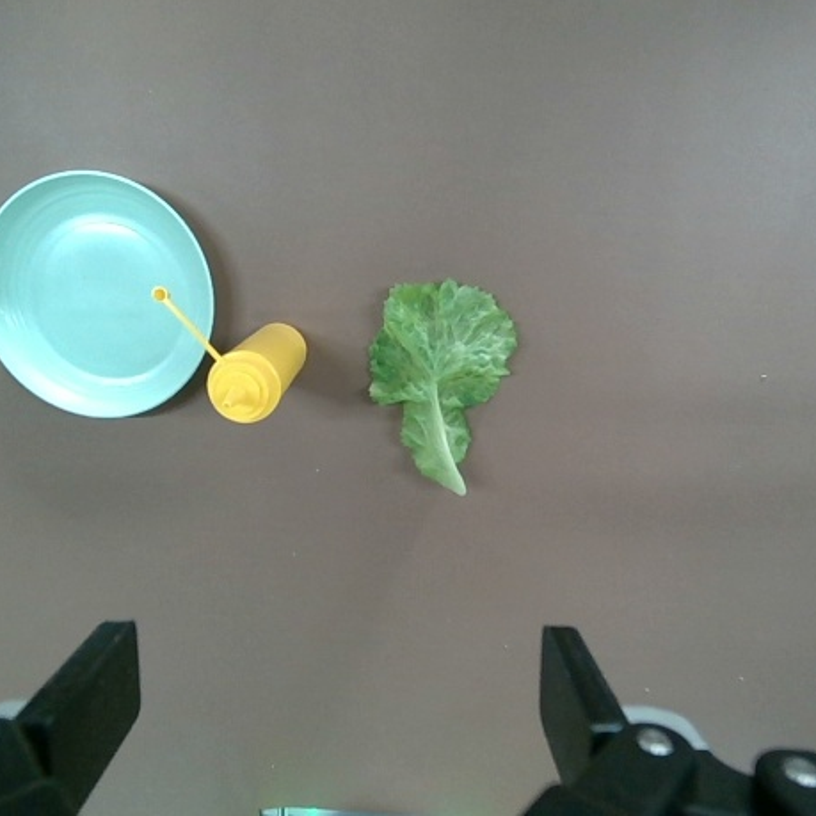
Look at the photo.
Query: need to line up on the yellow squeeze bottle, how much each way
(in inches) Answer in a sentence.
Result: Relative to where the gripper currently aims, the yellow squeeze bottle lies 2.8 inches to the left and 1.6 inches up.
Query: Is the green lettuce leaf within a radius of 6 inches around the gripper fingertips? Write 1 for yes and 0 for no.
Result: 0
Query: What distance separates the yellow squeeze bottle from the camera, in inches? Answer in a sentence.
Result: The depth at the yellow squeeze bottle is 16.9 inches.
